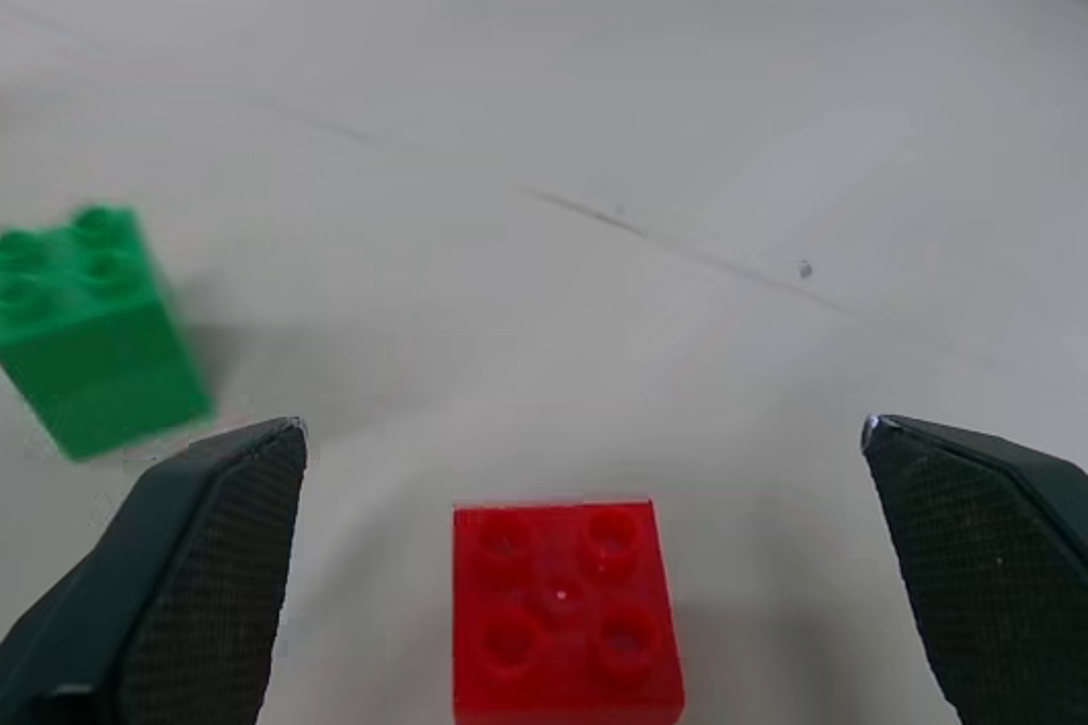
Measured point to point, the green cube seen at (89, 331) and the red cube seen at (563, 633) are 10.6 centimetres apart.
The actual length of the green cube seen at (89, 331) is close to 4.8 centimetres.
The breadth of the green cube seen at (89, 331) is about 3.3 centimetres.
